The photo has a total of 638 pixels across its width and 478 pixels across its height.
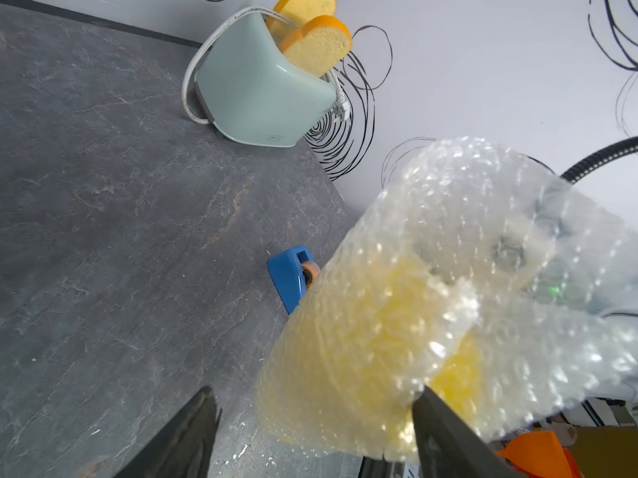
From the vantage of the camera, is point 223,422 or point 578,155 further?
point 578,155

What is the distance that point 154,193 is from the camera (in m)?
0.33

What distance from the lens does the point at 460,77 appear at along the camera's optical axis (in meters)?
0.57

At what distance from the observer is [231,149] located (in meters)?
0.47

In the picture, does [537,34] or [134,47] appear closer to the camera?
[134,47]

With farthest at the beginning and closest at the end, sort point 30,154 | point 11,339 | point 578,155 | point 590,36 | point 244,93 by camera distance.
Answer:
point 578,155 > point 590,36 > point 244,93 > point 30,154 > point 11,339

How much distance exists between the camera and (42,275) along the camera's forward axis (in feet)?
0.73

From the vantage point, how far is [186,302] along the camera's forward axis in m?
0.30

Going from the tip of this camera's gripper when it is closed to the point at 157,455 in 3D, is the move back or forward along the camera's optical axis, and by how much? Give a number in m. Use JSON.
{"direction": "back", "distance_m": 0.033}

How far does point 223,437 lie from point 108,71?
0.45 meters

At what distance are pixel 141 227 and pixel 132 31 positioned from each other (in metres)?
0.34

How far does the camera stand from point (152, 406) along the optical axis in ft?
0.80

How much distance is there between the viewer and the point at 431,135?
2.070ft

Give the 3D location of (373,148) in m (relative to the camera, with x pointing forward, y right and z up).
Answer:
(0.692, 0.138, 0.217)

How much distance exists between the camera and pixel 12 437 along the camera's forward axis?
17.9cm

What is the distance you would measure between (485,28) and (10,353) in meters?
0.80

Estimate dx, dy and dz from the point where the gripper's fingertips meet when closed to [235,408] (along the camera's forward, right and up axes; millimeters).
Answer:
(200, -91, -127)

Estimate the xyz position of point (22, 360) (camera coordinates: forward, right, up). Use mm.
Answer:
(197, -226, -87)

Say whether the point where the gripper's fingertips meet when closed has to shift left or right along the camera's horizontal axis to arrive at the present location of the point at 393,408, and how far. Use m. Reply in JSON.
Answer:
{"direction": "right", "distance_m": 0.026}

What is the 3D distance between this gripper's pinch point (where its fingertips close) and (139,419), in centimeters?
23.2

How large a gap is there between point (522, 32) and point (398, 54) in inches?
8.94

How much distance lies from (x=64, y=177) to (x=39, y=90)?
0.10m

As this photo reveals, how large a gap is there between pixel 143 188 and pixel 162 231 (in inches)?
2.21

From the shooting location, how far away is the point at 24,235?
22.6 centimetres

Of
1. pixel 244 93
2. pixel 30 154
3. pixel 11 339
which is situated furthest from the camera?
pixel 244 93

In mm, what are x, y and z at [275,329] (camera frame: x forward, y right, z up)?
(378, -62, -120)

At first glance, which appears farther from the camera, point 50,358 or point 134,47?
point 134,47
